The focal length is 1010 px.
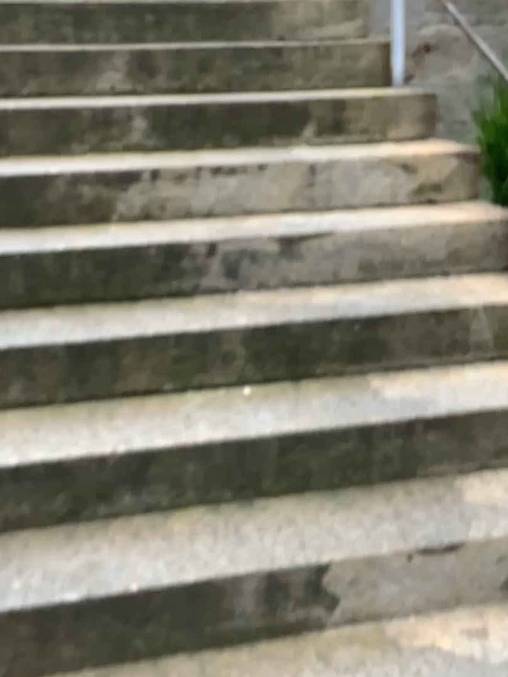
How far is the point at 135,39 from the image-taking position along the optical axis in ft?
12.4

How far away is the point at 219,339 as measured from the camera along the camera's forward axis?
2728mm

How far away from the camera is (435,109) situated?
12.0 feet

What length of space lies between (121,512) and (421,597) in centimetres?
68

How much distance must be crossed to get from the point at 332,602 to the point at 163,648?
371mm

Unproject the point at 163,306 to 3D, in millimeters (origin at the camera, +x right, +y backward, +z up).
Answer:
(-250, -2776, 89)

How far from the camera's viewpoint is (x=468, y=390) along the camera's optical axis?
2.61m

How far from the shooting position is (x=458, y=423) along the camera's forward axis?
2.59 meters

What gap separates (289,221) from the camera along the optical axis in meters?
3.12

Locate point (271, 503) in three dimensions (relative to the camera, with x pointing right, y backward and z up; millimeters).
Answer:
(39, -2294, -374)

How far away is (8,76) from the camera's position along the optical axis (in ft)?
11.4

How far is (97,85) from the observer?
3.50 meters

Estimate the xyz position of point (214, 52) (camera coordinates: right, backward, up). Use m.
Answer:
(-0.15, -3.78, 1.07)

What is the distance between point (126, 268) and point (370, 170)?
0.97m

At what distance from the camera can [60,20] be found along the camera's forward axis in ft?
12.4
